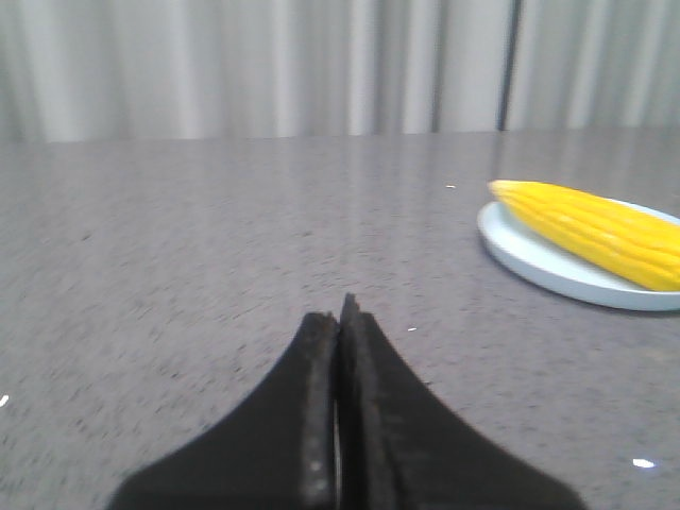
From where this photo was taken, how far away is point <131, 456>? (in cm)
23.3 centimeters.
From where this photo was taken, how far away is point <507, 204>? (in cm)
46.0 centimeters.
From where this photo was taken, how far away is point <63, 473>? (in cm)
22.4 centimeters.
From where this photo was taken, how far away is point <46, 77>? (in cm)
65.8 centimeters.
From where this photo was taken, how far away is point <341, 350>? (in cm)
11.4 centimeters.
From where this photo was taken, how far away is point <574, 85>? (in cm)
83.3 centimeters.
